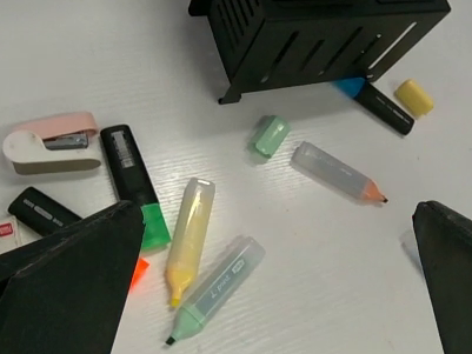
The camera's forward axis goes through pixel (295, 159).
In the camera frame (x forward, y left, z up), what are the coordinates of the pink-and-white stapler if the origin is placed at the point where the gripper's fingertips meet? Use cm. (18.8, 17.4, 2.9)
